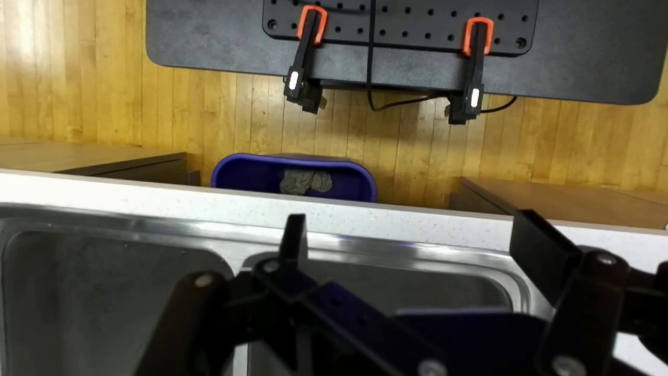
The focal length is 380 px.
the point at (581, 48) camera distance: 433 mm.
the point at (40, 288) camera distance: 634 mm.
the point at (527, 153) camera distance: 1334 mm.
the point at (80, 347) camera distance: 708 mm.
